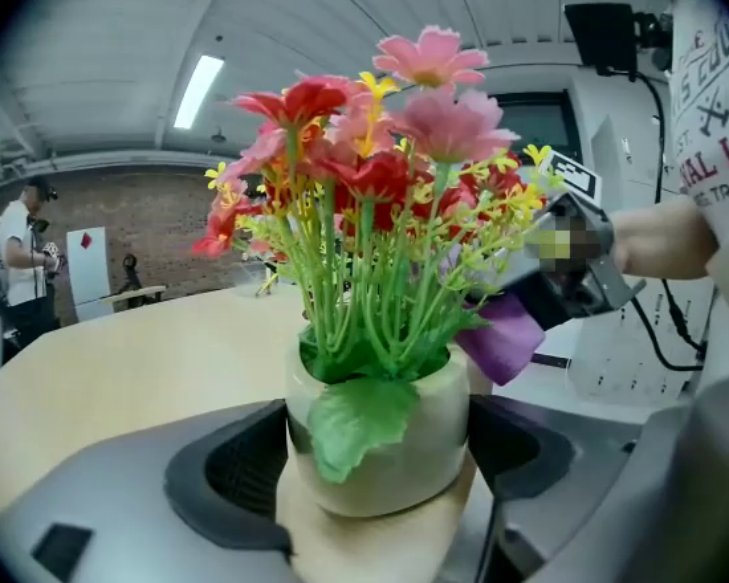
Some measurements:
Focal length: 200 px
How far are the surface at (256, 178) and the surface at (194, 278) from each other? 2.265 m
How far are the surface at (285, 335) and the surface at (296, 326) from each other? 0.044 m
How far are the surface at (215, 264) and the surface at (297, 323) from each other? 3.875 m
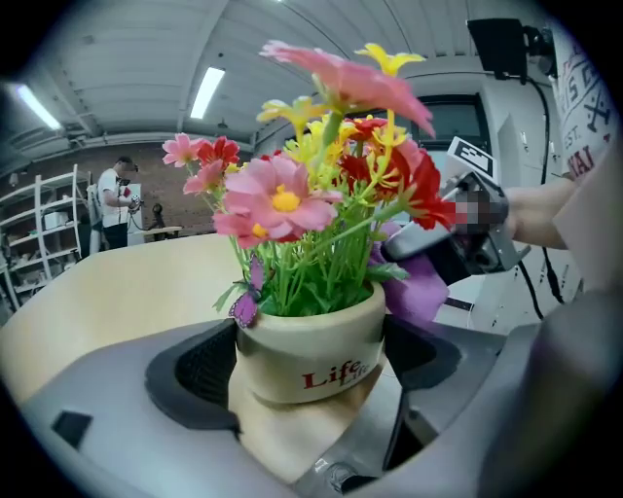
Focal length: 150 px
How far are the surface at (187, 211) and the surface at (286, 121) from each other? 3.015 m
